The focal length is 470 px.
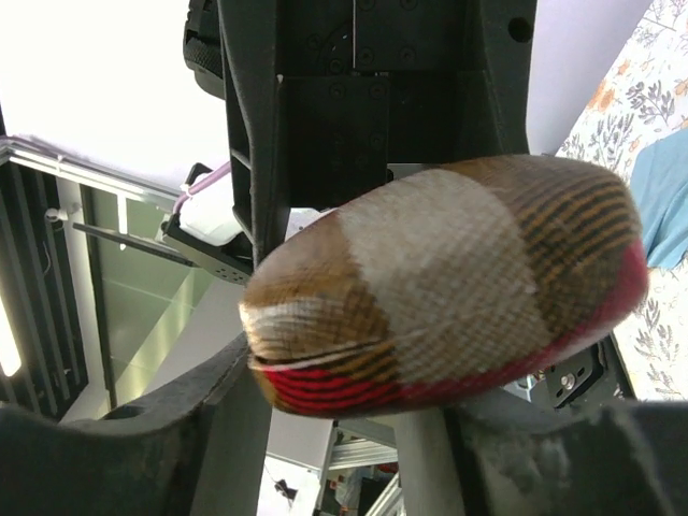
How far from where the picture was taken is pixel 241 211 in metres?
0.176

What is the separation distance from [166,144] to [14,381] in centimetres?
327.2

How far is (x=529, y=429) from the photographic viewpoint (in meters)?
0.041

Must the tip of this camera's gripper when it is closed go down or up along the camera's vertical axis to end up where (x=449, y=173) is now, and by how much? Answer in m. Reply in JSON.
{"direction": "up", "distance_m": 0.032}

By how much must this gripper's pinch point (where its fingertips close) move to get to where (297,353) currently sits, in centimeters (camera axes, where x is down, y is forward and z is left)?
(-0.8, -9.0, 0.2)

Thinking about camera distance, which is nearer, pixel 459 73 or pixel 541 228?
pixel 541 228

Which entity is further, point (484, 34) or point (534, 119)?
point (534, 119)

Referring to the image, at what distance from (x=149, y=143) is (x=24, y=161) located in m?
0.273

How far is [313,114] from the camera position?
0.584 ft

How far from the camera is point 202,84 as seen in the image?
0.908 feet

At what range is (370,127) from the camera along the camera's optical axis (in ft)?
0.589

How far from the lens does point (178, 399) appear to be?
78 millimetres

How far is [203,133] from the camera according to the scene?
796 mm

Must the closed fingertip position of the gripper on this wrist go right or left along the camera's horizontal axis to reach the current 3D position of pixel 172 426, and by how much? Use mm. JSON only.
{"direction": "left", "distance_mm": 18}

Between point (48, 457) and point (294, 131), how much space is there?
159 millimetres

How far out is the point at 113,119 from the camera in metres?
0.811

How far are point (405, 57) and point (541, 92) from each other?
56.0 cm

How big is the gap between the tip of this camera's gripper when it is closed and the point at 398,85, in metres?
0.097

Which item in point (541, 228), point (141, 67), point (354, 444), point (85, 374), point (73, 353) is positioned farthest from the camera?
point (85, 374)

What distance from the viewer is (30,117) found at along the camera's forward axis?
84.1cm

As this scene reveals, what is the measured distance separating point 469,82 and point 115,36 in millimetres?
739

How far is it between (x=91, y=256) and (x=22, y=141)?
264.0 cm

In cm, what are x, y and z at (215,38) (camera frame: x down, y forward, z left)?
(-11.2, 23.6, 6.6)

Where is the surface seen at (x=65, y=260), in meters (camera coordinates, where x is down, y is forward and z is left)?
(0.019, 3.275, 2.004)

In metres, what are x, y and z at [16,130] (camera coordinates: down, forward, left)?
(-0.243, 0.866, 0.624)

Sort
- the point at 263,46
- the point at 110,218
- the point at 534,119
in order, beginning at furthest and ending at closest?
the point at 110,218
the point at 534,119
the point at 263,46

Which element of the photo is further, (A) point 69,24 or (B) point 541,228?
(A) point 69,24
